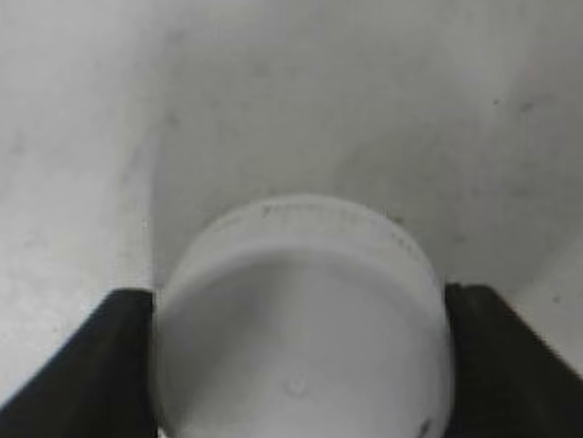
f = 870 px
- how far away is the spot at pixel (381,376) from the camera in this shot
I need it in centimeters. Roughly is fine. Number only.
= 11
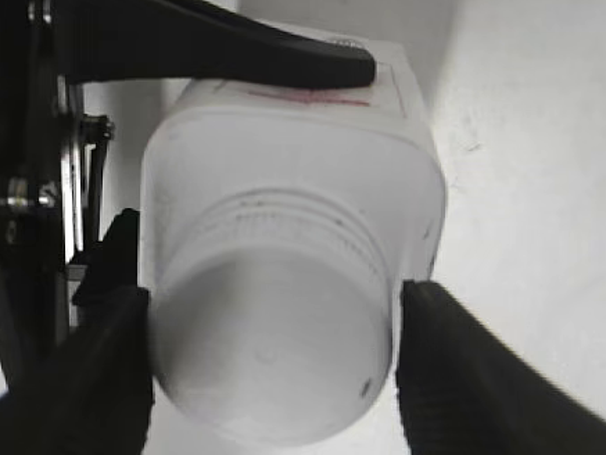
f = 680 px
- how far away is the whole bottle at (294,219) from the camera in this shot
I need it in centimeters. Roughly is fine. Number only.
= 11
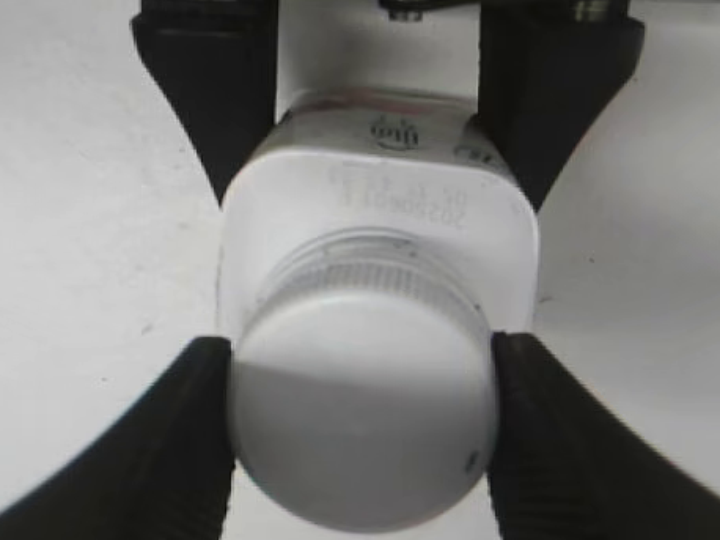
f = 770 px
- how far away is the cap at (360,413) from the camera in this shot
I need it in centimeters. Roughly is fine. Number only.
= 11
